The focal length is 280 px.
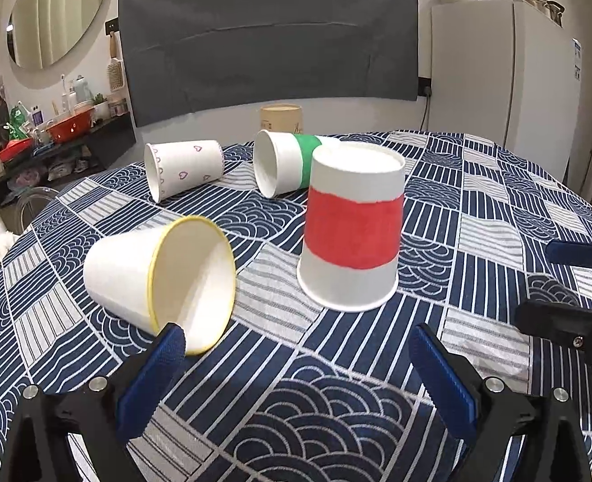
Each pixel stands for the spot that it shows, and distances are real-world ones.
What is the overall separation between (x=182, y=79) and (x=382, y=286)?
1030 mm

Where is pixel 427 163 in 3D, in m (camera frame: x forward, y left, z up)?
(0.392, -0.207, 0.124)

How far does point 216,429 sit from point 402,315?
5.17 inches

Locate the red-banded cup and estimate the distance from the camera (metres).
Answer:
(352, 229), 0.146 metres

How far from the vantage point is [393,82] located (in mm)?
963

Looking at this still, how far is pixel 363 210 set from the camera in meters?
0.139

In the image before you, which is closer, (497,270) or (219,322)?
(219,322)

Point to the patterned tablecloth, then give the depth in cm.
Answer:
(341, 405), 12.2 cm

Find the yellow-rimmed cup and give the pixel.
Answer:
[161,279]

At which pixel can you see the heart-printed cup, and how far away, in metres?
[184, 169], 0.295 metres

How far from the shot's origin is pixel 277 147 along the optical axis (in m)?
0.262

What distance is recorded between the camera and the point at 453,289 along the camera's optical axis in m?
0.182

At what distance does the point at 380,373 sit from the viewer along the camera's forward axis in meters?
0.135

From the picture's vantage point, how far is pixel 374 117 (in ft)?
3.431

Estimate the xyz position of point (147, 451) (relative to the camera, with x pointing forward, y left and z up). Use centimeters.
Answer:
(9.6, 7.6, -10.7)

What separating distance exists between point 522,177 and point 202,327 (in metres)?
0.543

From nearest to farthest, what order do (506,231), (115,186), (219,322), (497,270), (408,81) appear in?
(219,322), (497,270), (506,231), (115,186), (408,81)

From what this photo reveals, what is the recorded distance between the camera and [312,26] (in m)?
0.793

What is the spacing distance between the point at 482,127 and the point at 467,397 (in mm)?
1033

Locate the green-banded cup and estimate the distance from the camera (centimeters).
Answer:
(285, 163), 26.5 centimeters

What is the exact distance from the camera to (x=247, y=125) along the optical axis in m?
0.993

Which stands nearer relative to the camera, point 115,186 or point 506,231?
point 506,231
